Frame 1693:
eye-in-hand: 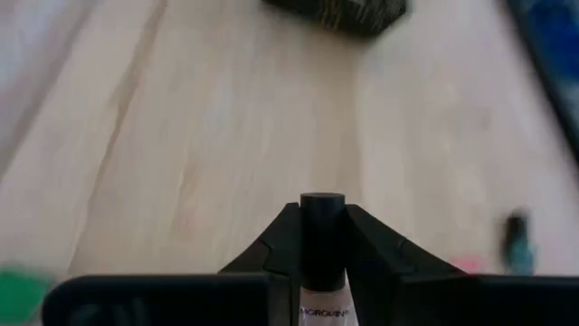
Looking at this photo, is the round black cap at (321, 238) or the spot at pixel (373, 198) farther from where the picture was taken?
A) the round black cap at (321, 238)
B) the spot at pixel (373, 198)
B
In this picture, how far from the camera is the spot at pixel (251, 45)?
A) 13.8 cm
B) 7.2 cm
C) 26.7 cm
C
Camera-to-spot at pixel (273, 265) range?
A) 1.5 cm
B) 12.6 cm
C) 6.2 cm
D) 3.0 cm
C
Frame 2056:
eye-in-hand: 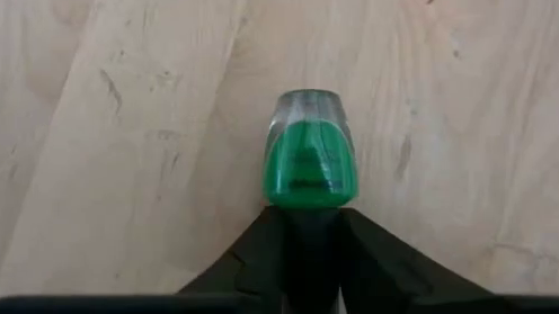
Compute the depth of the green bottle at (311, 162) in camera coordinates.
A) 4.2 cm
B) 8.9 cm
B
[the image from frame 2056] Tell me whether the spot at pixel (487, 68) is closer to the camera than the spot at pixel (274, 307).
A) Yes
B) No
B
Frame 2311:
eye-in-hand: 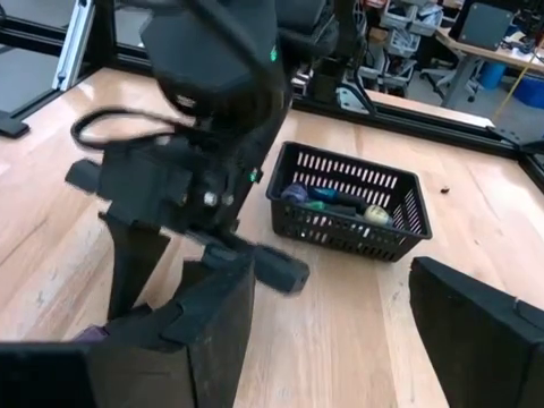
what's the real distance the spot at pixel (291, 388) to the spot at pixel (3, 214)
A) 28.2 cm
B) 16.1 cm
A
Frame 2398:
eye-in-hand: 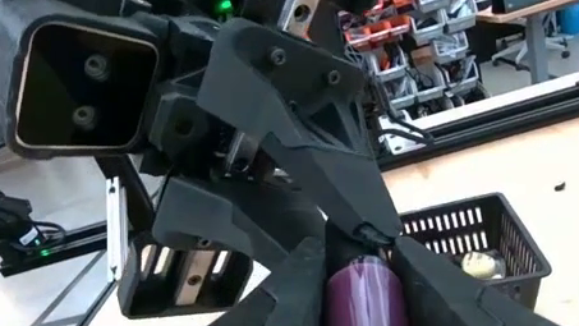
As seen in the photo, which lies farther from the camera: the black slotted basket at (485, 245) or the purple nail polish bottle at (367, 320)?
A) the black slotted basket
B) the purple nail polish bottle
A
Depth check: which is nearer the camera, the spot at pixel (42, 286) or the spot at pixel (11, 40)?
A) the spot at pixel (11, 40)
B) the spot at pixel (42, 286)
A
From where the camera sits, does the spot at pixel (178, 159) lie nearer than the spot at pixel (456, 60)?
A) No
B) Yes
B
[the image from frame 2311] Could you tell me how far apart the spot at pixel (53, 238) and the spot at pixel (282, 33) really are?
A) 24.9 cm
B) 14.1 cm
A
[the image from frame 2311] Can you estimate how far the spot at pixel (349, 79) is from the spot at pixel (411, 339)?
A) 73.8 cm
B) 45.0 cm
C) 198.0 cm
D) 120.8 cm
B
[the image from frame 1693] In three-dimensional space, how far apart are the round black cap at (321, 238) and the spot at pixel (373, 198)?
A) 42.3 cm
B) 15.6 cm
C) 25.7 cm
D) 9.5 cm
B
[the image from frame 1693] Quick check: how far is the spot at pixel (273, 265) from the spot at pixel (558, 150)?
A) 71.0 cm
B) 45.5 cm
B
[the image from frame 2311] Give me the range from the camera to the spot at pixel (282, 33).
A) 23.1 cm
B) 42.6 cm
A
